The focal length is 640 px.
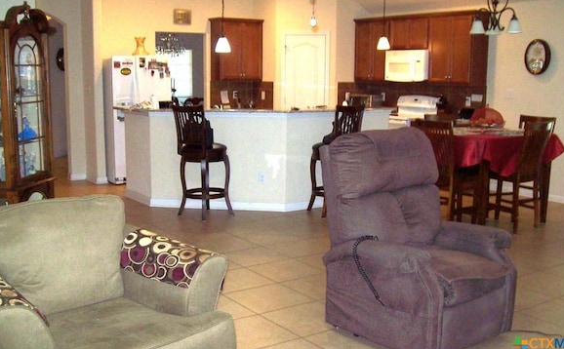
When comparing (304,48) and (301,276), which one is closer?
(301,276)

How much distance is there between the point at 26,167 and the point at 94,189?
334 cm

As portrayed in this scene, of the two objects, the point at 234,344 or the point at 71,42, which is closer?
the point at 234,344

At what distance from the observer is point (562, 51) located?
7.28 m

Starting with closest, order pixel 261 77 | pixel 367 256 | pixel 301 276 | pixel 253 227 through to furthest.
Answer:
1. pixel 367 256
2. pixel 301 276
3. pixel 253 227
4. pixel 261 77

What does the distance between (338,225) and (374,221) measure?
19cm

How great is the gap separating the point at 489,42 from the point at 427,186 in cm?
483

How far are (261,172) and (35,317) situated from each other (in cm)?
465

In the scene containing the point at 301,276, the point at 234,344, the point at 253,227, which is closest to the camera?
the point at 234,344

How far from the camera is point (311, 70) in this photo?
944 centimetres

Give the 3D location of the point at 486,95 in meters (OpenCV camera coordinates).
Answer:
(2.59, -1.01, 8.13)

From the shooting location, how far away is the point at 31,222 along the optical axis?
273 cm

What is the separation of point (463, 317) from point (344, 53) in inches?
263

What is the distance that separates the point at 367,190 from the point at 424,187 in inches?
20.4

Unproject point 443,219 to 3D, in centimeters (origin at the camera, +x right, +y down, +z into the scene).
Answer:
(163, 46, 650)

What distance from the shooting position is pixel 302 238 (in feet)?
18.9

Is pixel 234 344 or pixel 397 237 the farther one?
pixel 397 237

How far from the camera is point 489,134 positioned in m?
6.24

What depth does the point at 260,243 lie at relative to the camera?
5.56 m

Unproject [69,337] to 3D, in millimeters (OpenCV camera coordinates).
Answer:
(-823, 634, 2492)

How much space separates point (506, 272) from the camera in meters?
3.46

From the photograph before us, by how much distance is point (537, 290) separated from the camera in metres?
4.42

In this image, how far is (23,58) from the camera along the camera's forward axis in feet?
15.2
